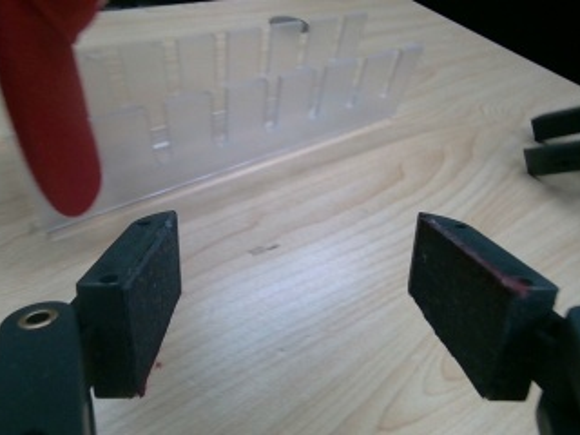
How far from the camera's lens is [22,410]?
4.5 centimetres

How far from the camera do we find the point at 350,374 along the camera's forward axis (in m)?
0.192

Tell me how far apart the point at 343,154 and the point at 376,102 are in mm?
56

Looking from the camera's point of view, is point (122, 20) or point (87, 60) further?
point (122, 20)

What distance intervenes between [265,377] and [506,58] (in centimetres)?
50.2

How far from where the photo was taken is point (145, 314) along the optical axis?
0.241ft

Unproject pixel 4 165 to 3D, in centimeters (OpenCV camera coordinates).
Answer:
(-18.3, -3.3, 23.7)

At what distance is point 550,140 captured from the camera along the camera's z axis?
377mm

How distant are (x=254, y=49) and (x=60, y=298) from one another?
21.6 centimetres

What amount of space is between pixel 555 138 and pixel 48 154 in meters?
0.407

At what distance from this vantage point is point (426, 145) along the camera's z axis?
339 mm

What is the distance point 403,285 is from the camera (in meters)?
0.235

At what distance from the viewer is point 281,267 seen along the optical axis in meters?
0.227

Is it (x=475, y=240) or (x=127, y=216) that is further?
(x=127, y=216)

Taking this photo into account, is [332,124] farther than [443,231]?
Yes

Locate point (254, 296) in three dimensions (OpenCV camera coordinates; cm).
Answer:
(-1.9, 4.3, 21.1)

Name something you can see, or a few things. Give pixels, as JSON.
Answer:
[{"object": "clear slotted rack", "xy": [256, 100]}]

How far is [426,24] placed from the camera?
53.6 cm
